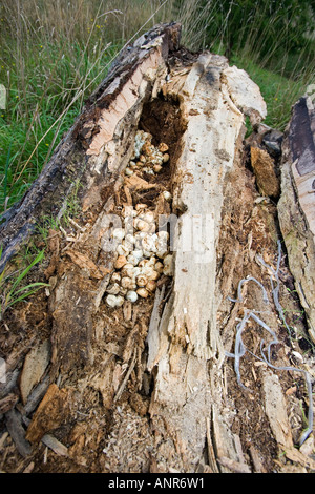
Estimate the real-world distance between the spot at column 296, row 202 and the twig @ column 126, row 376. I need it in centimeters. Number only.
53.9
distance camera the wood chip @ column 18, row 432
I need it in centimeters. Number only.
47.2
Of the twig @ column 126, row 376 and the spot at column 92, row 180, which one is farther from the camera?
spot at column 92, row 180
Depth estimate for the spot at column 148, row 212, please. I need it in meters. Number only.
0.707
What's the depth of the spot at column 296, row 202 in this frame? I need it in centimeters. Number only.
77.6
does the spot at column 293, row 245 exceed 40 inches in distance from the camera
nope
